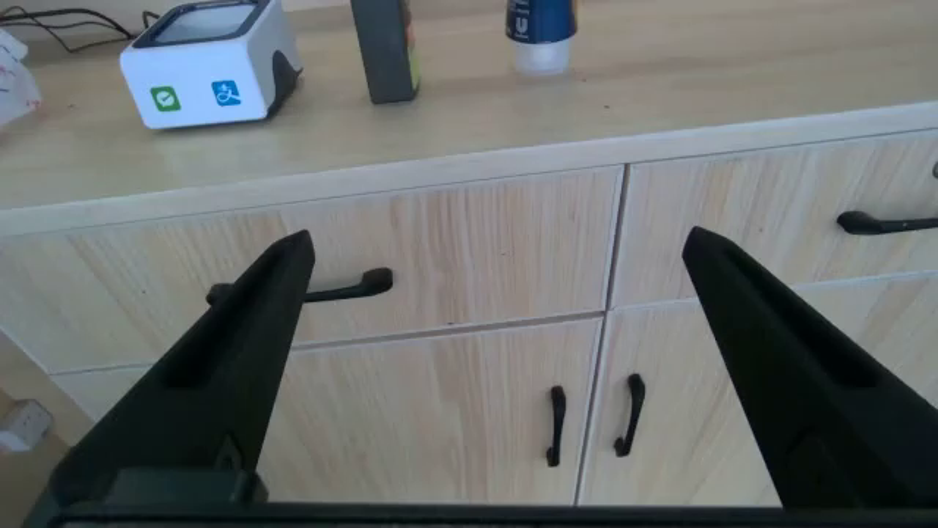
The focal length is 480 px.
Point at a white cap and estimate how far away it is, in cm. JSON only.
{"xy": [543, 59], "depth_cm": 38.1}
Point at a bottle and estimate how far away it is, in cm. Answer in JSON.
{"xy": [389, 24], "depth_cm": 33.4}
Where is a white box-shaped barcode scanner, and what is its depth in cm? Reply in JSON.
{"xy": [210, 65], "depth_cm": 33.9}
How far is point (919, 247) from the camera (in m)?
0.394
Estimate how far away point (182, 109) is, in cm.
35.8
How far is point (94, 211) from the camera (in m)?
0.300
